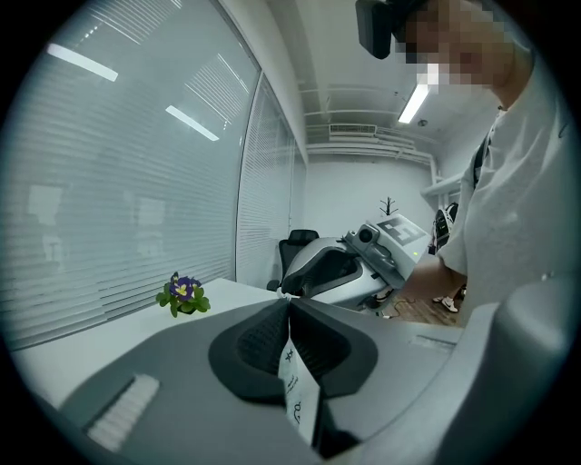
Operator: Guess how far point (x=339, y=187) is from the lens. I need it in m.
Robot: 2.74
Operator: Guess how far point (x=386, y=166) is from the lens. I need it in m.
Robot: 2.50
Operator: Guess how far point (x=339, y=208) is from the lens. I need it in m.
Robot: 2.73
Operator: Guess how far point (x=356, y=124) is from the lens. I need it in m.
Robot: 1.88
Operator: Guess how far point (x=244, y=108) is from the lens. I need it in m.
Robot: 0.67
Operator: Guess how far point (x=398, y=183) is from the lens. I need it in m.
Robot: 2.44
